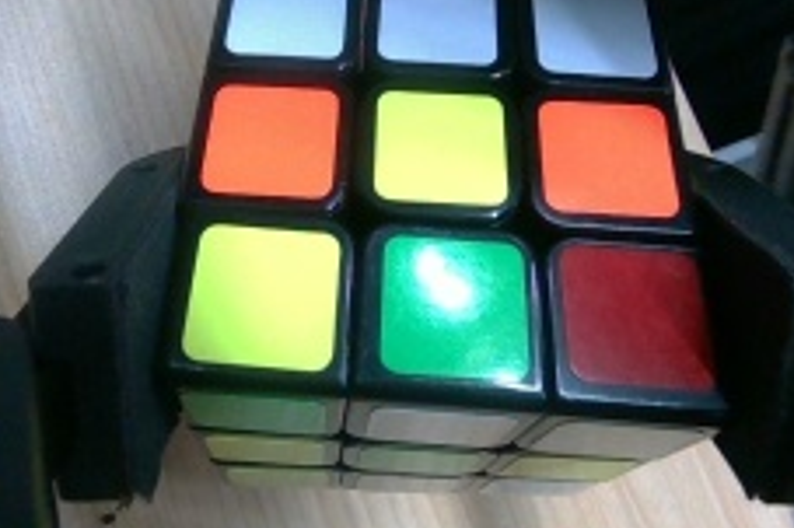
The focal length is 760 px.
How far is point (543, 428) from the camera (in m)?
0.07
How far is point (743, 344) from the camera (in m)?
0.07
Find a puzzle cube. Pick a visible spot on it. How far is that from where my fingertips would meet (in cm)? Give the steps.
Where the fingertips would meet: pixel (405, 211), depth ≈ 11.2 cm
Puzzle cube: pixel (438, 190), depth ≈ 7.3 cm
Ahead = object depth − fingertip depth = 7.3 − 11.2 = -3.9 cm
Right of the fingertips ≈ 0.0 cm
Down from the fingertips ≈ -0.4 cm
Straight-line distance = √(ahead² + right² + down²) = √((-3.9)² + 0.0² + (-0.4)²) = 3.9 cm
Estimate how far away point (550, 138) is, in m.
0.08
